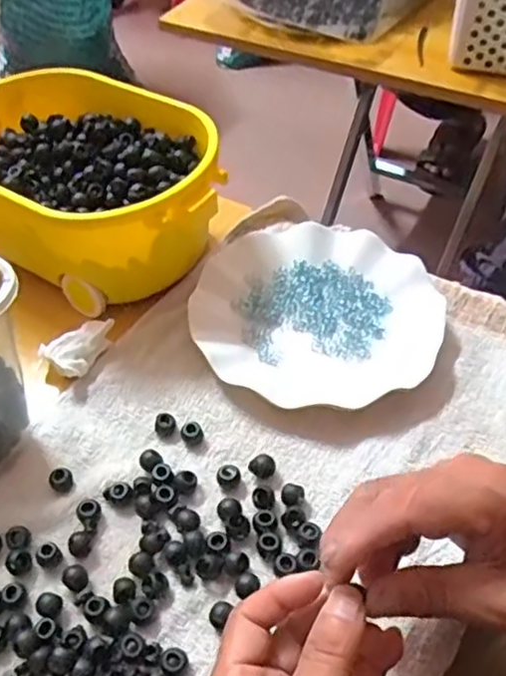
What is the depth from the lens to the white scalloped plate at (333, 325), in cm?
50.0
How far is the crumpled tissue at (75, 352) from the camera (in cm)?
48.9
